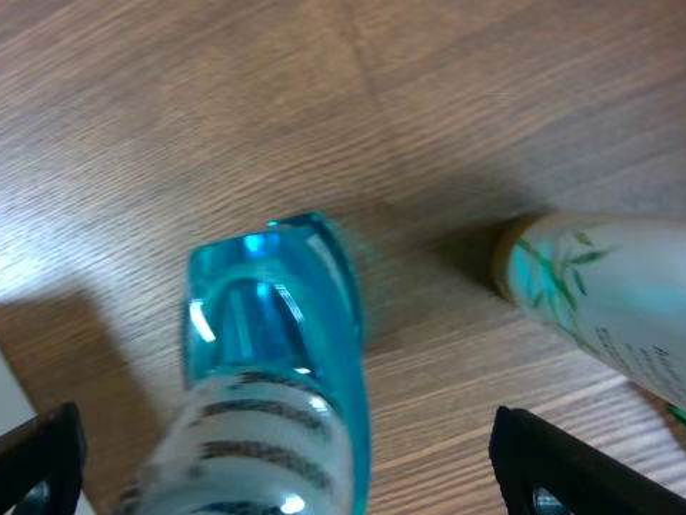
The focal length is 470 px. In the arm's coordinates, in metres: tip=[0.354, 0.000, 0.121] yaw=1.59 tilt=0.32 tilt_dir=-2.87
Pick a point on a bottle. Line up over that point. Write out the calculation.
Bottle: at (640, 285)
Where the gripper would land: (322, 296)
Offset right in the image ≈ 0.079 m
Offset up in the image ≈ 0.026 m
Image right, in the arm's axes = (cos(yaw), sin(yaw)) = (cos(1.59), sin(1.59)) = (-0.019, 1.000)
Image up, in the arm's axes = (-sin(yaw), cos(yaw)) = (-1.000, -0.019)
Move = offset right × image right + offset up × image up = 0.079 × (-0.019, 1.000) + 0.026 × (-1.000, -0.019) = (-0.028, 0.079) m
New position = tip + move = (0.354, 0.000) + (-0.028, 0.079) = (0.326, 0.079) m
Length of the move = √((-0.028)² + 0.079²) = 0.084 m
Lined up before the move (within 0.02 m)? 0.084 ≥ 0.02, so no
